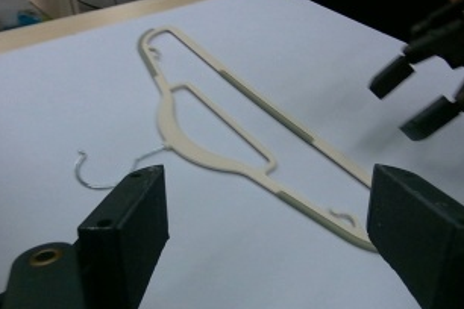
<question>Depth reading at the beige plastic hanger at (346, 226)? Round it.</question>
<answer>10 in</answer>
